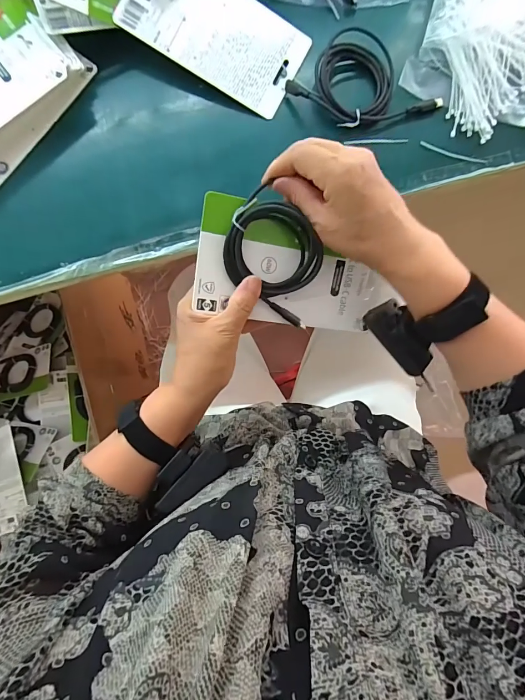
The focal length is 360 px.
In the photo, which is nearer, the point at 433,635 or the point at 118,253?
the point at 433,635

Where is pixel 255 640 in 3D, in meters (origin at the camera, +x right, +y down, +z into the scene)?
(-0.003, 0.134, 0.165)

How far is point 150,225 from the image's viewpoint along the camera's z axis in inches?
14.98

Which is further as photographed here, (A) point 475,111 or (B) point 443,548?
(A) point 475,111

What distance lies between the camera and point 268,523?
9.07 inches

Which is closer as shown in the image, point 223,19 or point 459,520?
point 459,520

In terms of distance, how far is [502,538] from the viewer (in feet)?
0.842

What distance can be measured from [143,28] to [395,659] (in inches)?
20.91

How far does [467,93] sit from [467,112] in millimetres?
20

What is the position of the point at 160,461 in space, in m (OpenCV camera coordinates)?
(-0.091, 0.100, 0.323)

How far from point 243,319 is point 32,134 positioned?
0.311 meters

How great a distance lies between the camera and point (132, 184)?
385 mm

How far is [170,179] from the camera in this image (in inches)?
15.20

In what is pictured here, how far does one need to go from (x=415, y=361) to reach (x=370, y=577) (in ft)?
0.615

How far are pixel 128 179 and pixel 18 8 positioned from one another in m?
0.189

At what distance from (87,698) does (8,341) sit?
810mm

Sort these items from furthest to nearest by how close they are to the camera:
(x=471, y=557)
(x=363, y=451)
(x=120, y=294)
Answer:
(x=120, y=294), (x=363, y=451), (x=471, y=557)

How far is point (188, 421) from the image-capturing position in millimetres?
323

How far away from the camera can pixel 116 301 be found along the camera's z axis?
0.946 meters

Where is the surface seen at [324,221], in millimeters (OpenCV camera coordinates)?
(48, -100, 278)

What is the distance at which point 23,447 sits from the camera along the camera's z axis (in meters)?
0.657

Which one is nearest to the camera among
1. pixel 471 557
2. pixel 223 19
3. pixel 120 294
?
pixel 471 557

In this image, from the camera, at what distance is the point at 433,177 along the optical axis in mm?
376
